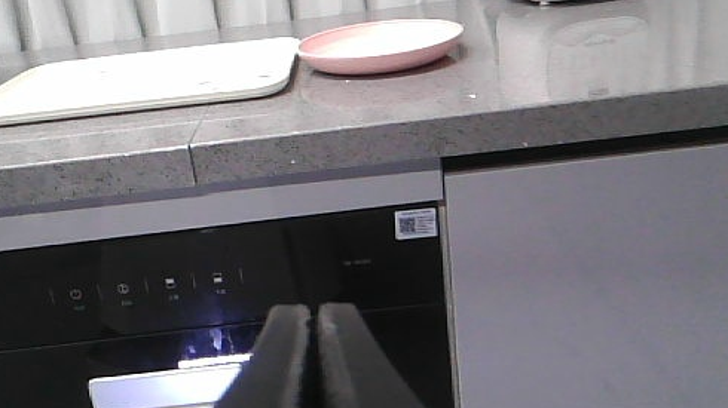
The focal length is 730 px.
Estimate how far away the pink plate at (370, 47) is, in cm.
82.1
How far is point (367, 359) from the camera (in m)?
0.097
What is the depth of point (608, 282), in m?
0.724
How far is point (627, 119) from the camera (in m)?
0.652
